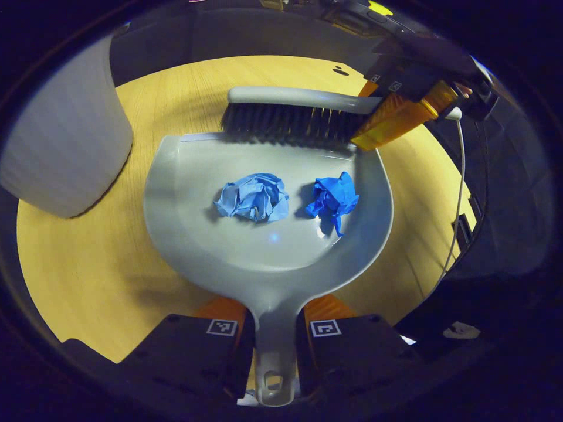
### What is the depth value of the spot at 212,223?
around 14.7 centimetres

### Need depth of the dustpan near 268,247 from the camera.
around 14.9 centimetres

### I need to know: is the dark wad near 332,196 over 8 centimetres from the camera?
yes

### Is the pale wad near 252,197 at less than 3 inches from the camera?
no

